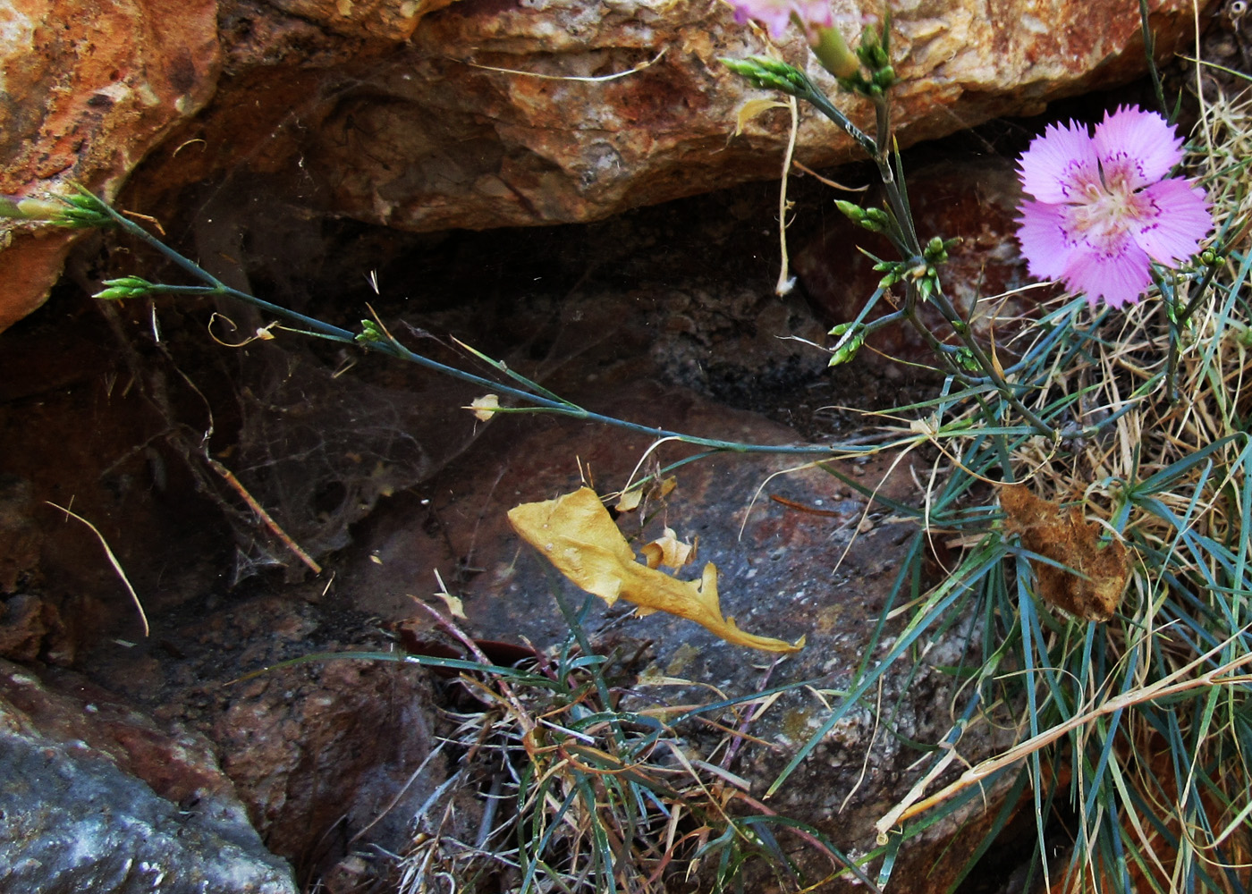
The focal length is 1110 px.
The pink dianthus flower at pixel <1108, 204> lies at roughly 17 cm from the camera.
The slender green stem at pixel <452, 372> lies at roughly 19 cm from the camera.
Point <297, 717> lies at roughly 23 cm from the camera.
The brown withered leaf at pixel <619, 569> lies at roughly 21 cm from the camera.
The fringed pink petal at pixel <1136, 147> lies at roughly 17 cm from the camera.
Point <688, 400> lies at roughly 30 cm from the camera.
